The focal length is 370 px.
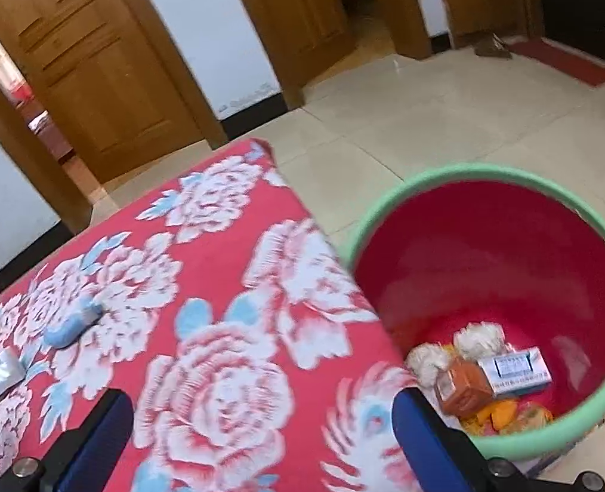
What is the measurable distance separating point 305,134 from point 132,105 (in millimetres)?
978

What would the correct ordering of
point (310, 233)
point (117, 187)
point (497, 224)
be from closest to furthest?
point (310, 233) < point (497, 224) < point (117, 187)

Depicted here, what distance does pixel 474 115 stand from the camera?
135.6cm

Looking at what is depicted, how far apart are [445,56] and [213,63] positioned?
1355 millimetres

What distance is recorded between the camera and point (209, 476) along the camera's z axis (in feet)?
0.555

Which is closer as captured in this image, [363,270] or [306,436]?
[306,436]

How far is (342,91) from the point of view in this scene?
185.5cm

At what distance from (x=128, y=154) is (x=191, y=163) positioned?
1.633 ft

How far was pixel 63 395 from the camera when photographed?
0.794 ft

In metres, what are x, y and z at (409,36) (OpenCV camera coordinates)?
(0.675, -1.282, 1.903)

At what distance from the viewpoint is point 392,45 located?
7.401 feet

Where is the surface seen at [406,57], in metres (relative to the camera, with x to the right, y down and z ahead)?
(0.676, -1.196, 2.032)

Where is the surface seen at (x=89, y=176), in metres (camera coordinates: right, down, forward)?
(-1.445, -0.525, 2.198)

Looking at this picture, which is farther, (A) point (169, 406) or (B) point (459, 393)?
(B) point (459, 393)

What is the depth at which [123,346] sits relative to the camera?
0.861ft

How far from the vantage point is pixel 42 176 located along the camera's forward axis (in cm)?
148.7

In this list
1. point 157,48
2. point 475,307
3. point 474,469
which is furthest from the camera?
point 157,48

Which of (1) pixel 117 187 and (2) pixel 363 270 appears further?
(1) pixel 117 187

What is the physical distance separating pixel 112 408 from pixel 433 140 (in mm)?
1417

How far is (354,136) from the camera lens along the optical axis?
148.2cm

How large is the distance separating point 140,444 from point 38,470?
0.544 feet

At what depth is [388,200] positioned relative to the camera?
12.28 inches

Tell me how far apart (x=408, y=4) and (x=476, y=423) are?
2149 millimetres
